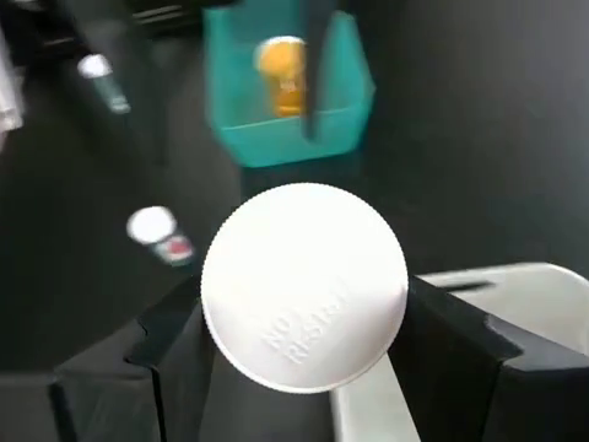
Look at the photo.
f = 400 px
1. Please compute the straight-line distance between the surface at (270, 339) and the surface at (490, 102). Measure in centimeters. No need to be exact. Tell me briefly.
About 36 centimetres apart.
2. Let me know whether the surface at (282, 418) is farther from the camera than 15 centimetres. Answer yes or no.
yes
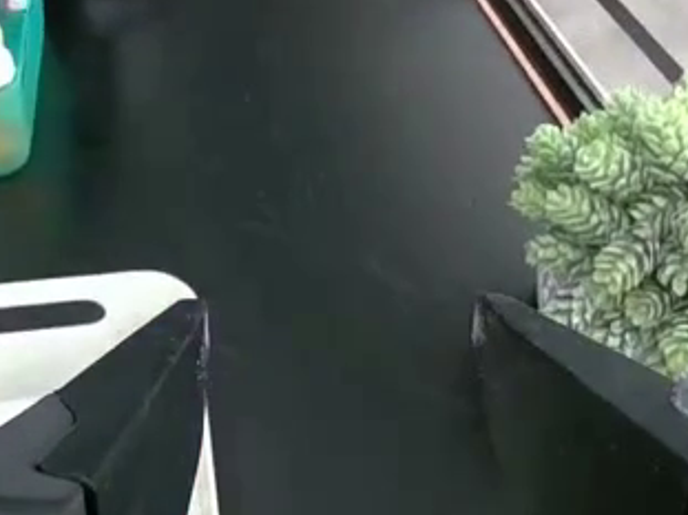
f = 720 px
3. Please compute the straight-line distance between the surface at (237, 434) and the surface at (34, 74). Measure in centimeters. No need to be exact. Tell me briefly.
About 27 centimetres apart.
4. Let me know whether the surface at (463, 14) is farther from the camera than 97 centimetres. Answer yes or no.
no
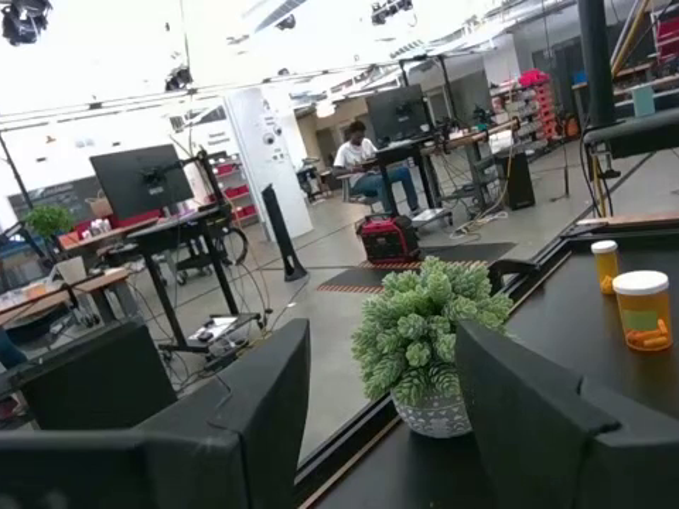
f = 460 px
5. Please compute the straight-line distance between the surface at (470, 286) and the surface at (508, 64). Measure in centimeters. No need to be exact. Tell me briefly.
About 502 centimetres apart.
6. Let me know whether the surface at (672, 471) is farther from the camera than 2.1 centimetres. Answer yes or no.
yes
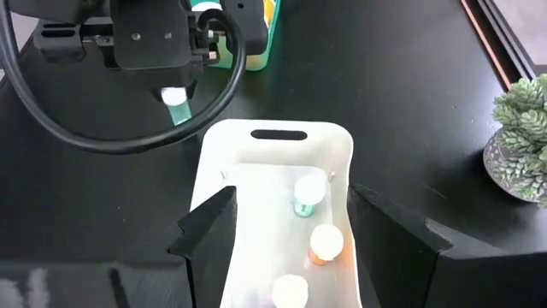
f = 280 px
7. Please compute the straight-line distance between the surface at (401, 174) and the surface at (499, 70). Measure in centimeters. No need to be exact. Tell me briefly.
About 25 centimetres apart.
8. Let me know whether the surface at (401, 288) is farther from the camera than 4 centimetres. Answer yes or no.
yes
